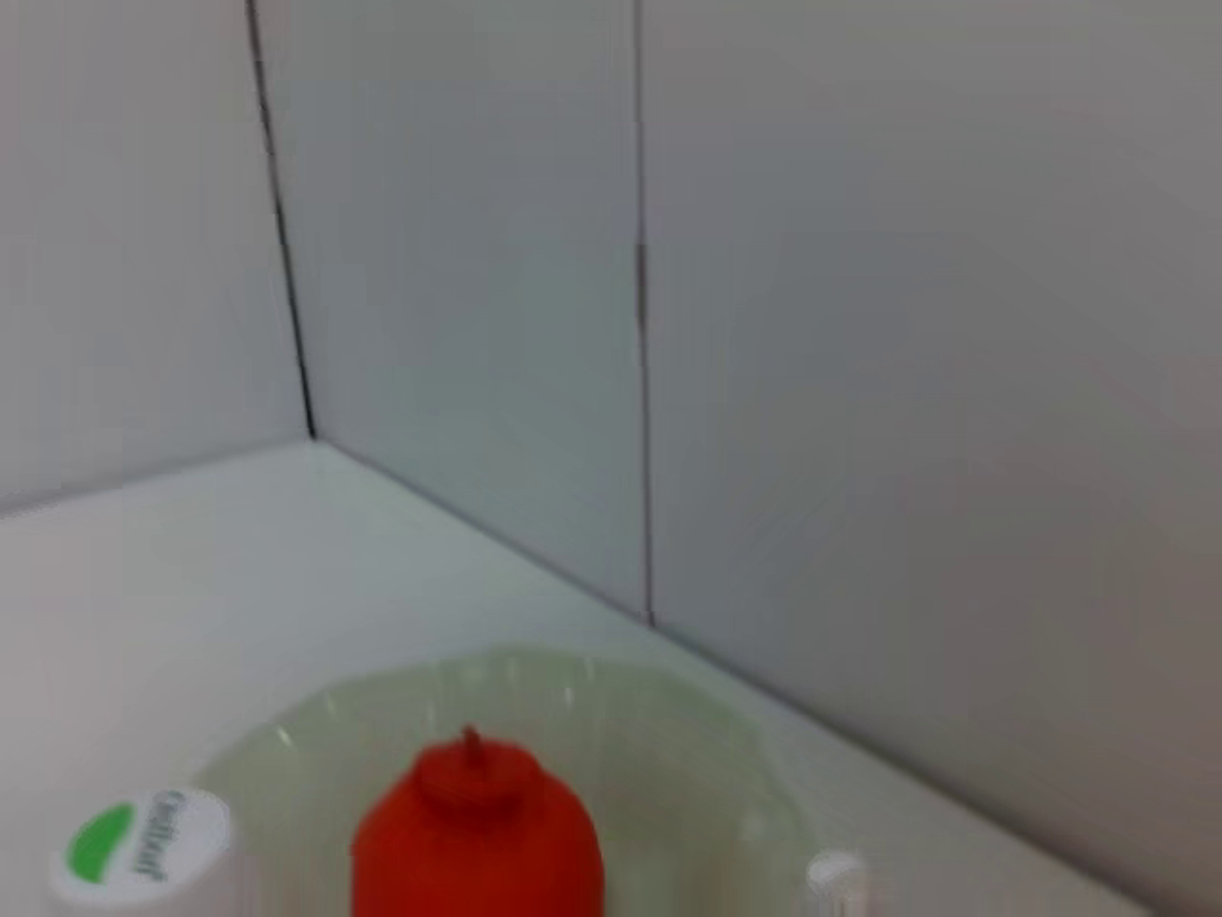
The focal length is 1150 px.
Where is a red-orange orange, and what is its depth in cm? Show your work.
Pixel: (478, 843)
Endpoints: (361, 821), (590, 821)
Apparent span = 590 - 361 = 229 px
Real span ≈ 7.8 cm
Depth = focal length * real span / apparent span = 1150 * 7.8 / 229 = 39.2 cm
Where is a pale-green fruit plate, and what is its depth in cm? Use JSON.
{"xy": [659, 755], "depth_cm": 44.9}
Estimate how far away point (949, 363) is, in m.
0.42
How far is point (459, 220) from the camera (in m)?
0.64
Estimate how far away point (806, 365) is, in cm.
47.0
